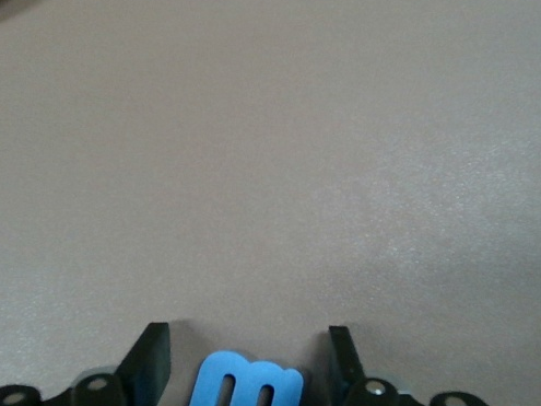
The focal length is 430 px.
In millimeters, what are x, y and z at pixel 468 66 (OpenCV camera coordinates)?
(88, -61, 185)

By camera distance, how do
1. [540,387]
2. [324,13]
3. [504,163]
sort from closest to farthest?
[540,387], [504,163], [324,13]

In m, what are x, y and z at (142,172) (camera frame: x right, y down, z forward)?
(-0.053, -0.013, 0.174)

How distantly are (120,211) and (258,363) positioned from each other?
80 millimetres

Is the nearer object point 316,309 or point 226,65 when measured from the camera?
point 316,309

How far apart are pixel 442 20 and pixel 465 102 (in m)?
0.04

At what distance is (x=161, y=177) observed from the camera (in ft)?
0.57

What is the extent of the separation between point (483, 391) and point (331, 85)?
0.13m

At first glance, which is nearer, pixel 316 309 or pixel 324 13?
pixel 316 309

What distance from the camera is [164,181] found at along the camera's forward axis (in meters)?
0.17

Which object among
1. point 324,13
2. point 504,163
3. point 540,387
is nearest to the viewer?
point 540,387

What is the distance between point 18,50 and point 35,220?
0.08 metres

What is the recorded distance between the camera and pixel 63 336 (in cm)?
15.8

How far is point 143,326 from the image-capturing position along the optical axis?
0.518 ft

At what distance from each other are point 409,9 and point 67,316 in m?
0.20

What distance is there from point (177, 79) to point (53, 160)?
0.06 meters

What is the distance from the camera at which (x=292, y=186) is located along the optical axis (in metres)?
0.17

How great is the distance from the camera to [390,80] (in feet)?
0.60

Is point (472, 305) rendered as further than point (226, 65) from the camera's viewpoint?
No

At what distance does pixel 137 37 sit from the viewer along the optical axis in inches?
7.54

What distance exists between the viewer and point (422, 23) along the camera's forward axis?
0.628 feet

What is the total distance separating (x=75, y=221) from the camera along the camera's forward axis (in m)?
0.17

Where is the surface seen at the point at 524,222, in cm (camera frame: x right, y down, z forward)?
(10.1, 0.8, 16.6)
